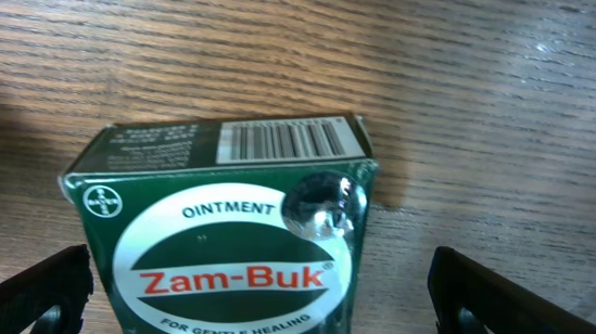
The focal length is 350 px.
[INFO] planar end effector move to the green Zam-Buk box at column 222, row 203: left by 8 mm and up by 27 mm
